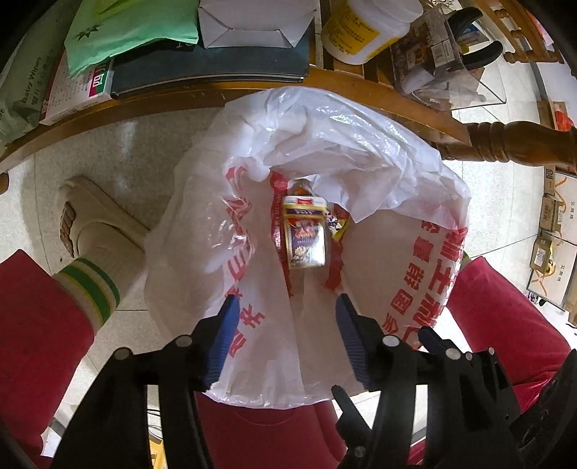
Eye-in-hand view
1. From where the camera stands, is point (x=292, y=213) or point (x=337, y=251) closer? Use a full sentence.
Between point (x=337, y=251) and point (x=292, y=213), the nearer to the camera turns out to be point (x=292, y=213).
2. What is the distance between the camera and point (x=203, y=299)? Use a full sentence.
Point (x=203, y=299) is at a depth of 4.5 in.
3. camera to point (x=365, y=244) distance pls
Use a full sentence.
In camera coordinates, point (x=365, y=244) has a depth of 11.4 in.
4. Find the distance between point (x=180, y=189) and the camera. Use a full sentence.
Point (x=180, y=189) lies at roughly 4.0 in from the camera.
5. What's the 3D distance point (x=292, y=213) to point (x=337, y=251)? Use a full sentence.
A string stretched from point (x=292, y=213) to point (x=337, y=251) would measure 4.0 in.
